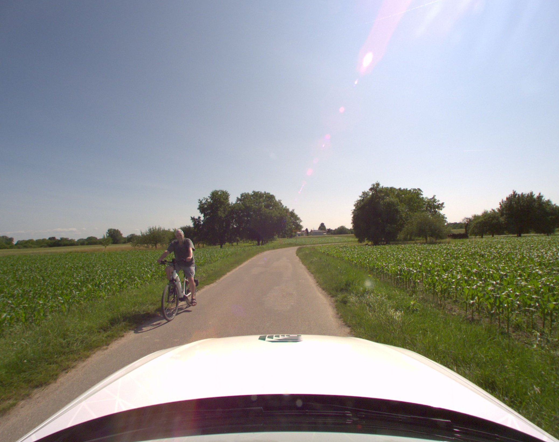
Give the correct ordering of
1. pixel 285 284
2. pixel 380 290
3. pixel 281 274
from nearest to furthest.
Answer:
pixel 380 290 → pixel 285 284 → pixel 281 274

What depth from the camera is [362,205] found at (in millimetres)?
43583

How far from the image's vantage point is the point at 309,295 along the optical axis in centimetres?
654

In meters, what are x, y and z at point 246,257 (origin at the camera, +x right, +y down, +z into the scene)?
(-2.59, 2.77, 19.79)

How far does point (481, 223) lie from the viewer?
53.4 meters

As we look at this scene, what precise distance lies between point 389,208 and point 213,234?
116ft

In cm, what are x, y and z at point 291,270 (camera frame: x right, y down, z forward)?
(51, 221, 1165)

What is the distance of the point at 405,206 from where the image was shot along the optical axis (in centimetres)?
4290

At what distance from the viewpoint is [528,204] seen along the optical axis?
168 ft

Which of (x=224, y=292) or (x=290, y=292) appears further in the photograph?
(x=224, y=292)

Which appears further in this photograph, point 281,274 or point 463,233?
point 463,233

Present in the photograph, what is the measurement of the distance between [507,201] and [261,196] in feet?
166

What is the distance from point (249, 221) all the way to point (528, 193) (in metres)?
55.6

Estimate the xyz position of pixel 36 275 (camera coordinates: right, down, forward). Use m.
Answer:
(-15.74, 3.47, 16.55)

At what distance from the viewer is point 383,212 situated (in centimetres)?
4217

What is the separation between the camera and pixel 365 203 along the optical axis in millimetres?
43989

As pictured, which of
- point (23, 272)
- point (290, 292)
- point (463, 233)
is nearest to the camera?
point (290, 292)

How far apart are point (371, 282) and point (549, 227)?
6547cm

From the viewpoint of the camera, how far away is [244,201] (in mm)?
56803

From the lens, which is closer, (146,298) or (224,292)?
(146,298)

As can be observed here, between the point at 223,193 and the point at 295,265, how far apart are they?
51.3 meters

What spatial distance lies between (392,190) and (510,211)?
96.5 ft

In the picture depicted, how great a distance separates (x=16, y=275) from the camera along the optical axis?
16.8 meters
